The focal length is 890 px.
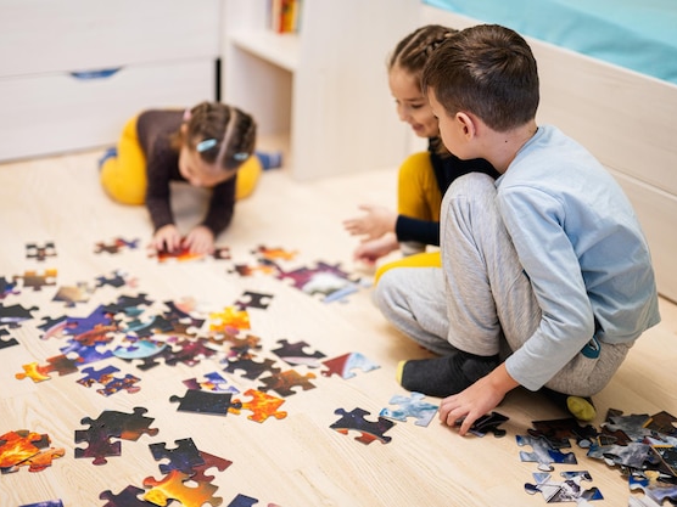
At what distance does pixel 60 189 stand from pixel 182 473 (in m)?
1.41

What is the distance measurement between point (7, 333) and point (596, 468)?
4.07 feet

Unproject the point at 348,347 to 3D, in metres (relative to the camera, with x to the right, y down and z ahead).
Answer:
(0.02, 0.21, 1.97)

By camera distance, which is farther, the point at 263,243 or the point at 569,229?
the point at 263,243

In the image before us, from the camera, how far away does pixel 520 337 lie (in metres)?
1.66

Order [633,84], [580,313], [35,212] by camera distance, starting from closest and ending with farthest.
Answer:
[580,313] < [633,84] < [35,212]

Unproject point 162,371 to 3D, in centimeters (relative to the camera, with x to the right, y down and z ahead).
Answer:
(-36, 24, 182)

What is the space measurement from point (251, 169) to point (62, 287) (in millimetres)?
791

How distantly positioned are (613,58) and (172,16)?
57.8 inches

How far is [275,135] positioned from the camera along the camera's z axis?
3.24 metres

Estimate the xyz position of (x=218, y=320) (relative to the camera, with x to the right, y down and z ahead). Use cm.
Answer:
(-27, 15, 203)

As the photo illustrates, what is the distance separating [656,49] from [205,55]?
157 centimetres

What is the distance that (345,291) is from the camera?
2.21m

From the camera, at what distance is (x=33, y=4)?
8.79 feet

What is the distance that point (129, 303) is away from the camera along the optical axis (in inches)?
81.6

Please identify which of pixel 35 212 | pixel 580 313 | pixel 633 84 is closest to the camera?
pixel 580 313

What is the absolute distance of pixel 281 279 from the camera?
224cm

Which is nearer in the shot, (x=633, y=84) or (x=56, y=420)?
(x=56, y=420)

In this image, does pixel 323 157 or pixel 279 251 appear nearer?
pixel 279 251

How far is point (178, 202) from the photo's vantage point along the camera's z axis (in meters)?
2.64

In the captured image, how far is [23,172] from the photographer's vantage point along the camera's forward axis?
109 inches

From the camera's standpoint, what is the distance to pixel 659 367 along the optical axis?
1964 millimetres

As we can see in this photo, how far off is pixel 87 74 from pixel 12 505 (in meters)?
1.74
